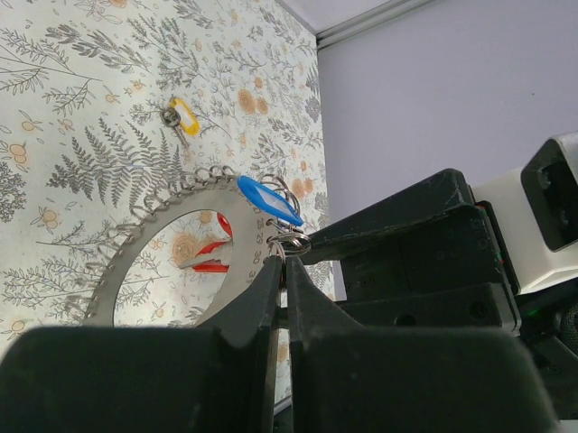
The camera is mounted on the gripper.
* **the surface at (515, 327) vs the surface at (195, 356) nearer camera:** The surface at (195, 356)
* **the surface at (533, 80) depth value:** 61.0 cm
* **the surface at (87, 276) vs the surface at (536, 269) nearer camera:** The surface at (536, 269)
* **the surface at (114, 396) camera distance:** 3.1 cm
